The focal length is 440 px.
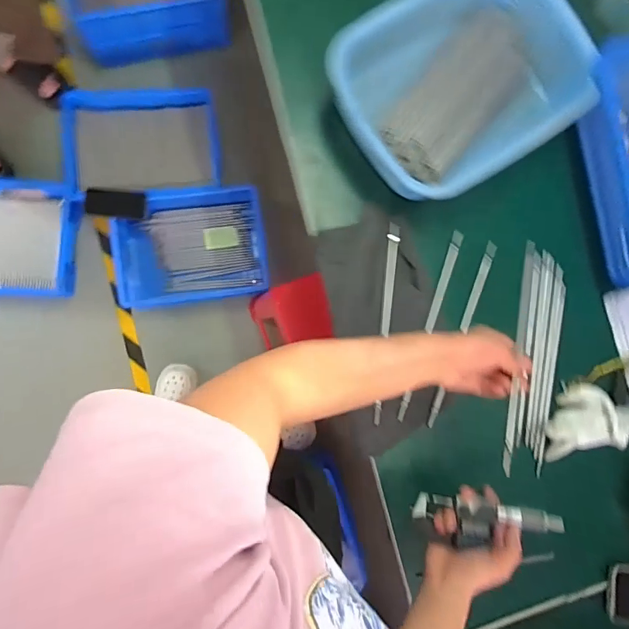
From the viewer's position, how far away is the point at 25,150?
4.341ft

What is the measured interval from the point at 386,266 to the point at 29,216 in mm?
1103

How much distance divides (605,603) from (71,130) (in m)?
1.506

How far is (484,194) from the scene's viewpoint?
0.615m

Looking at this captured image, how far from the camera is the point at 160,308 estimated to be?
1.243m

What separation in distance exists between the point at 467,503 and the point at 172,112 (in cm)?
117.3

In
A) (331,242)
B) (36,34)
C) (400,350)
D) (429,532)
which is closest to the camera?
(400,350)

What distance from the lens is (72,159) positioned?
1199 millimetres

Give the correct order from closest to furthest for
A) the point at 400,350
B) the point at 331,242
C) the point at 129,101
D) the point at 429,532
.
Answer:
the point at 400,350 → the point at 429,532 → the point at 331,242 → the point at 129,101

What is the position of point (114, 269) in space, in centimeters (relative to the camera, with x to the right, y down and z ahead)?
(-55.7, -12.4, 122.5)

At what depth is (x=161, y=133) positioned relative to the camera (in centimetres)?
120.6

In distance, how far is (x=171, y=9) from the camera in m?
1.240

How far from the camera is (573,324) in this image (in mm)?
646

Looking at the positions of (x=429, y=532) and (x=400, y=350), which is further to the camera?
(x=429, y=532)

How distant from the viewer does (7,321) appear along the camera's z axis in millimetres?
1225

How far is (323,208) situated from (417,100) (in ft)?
0.702

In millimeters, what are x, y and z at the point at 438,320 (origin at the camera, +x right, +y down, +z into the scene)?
(173, 8, 617)

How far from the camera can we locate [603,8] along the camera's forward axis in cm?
72.3

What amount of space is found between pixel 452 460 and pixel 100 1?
1441 millimetres

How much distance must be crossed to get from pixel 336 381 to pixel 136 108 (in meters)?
1.130

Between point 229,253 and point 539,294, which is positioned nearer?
point 539,294

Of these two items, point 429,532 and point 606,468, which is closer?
point 429,532

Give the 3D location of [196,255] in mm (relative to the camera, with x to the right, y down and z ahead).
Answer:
(-348, -175, 1298)
